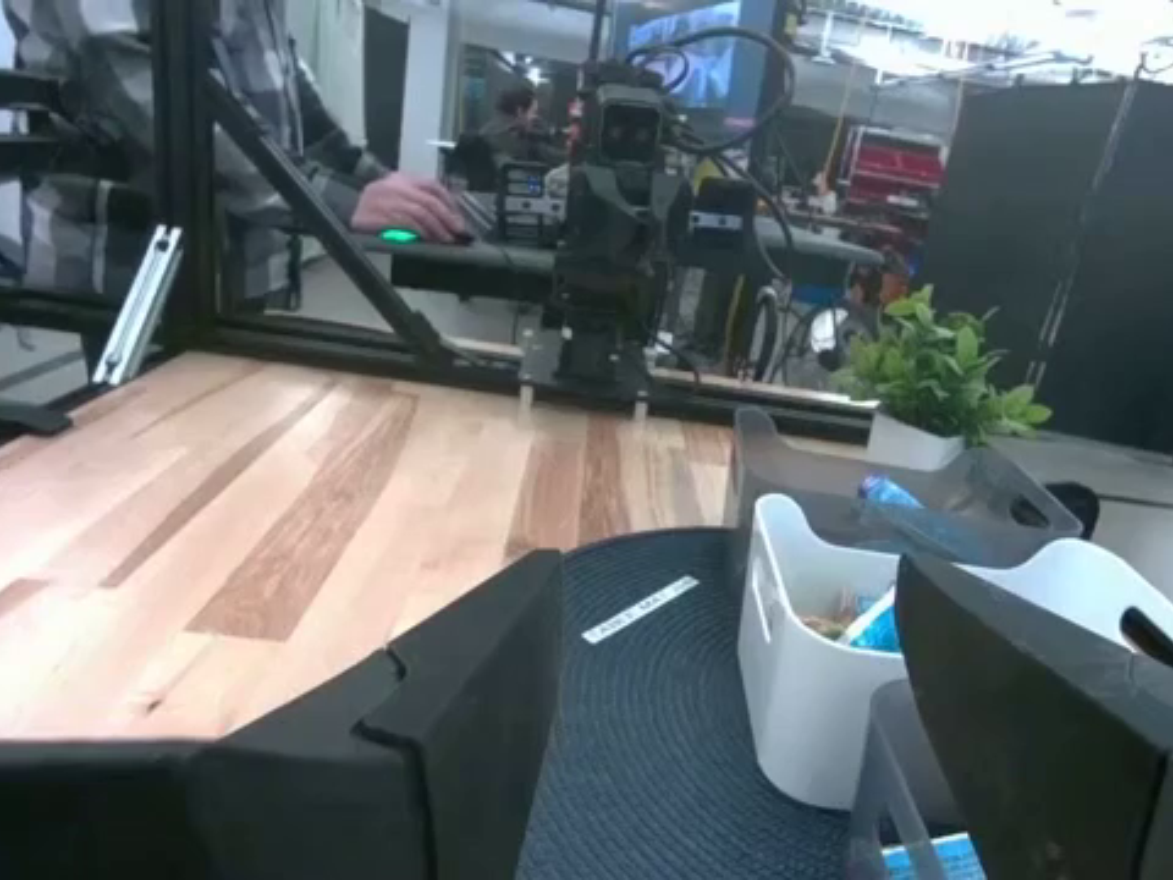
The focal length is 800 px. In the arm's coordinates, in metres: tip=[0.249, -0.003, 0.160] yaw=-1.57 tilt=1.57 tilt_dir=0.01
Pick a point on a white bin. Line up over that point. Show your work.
White bin: at (810, 675)
Spot straight below the gripper: below the picture
Error right in the picture ~ 0.073 m
Error up in the picture ~ 0.157 m
Picture right, in the arm's axes = (cos(yaw), sin(yaw)) = (cos(-1.57), sin(-1.57)) = (0.001, -1.000)
Picture up, in the arm's axes = (-sin(yaw), cos(yaw)) = (1.000, 0.001)
Move = error right * picture right + error up * picture up = 0.073 * (0.001, -1.000) + 0.157 * (1.000, 0.001) = (0.157, -0.073) m
Target = tip + move = (0.249, -0.003) + (0.157, -0.073) = (0.406, -0.076) m
Distance to move = sqrt(0.157**2 + (-0.073)**2) = 0.173 m
Lined up to begin with (within 0.02 m)? 0.173 >= 0.02, so no
